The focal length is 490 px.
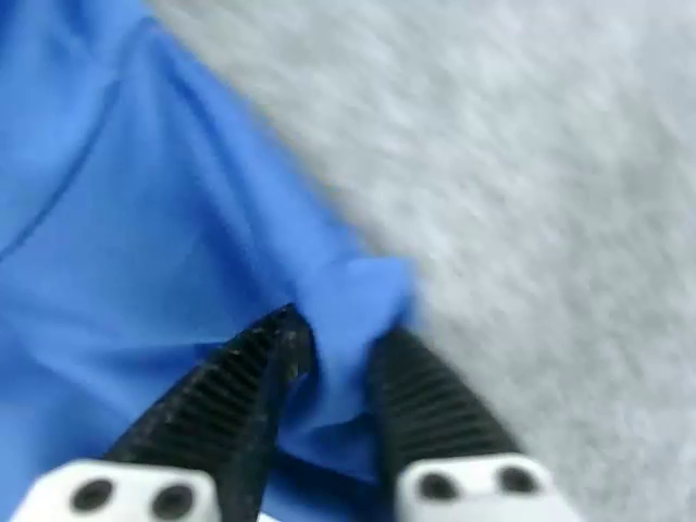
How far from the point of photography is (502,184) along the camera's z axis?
4.22 inches

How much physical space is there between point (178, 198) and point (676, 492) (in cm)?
16.8

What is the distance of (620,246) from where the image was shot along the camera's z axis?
0.372 feet

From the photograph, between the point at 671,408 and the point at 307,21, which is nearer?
the point at 307,21

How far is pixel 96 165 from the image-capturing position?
113mm

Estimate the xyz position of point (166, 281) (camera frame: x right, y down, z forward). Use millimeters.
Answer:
(-43, 6, 122)

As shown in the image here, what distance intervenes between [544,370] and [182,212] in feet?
0.328

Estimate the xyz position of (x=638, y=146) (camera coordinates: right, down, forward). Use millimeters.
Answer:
(62, -23, 104)

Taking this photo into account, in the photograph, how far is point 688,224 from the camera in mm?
111

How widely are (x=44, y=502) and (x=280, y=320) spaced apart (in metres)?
0.059

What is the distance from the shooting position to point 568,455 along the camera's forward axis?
142mm

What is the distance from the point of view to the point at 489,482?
0.252ft

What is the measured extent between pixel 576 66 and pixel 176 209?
92 millimetres

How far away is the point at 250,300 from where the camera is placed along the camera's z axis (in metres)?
0.125

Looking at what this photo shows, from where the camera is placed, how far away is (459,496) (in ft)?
0.243

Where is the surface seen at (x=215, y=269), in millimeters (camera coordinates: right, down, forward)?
(-31, 4, 123)

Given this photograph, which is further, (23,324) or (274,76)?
(23,324)

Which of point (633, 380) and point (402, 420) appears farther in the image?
point (633, 380)

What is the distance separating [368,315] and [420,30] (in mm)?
61

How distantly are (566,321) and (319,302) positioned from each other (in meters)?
0.061

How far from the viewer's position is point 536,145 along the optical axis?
0.340ft
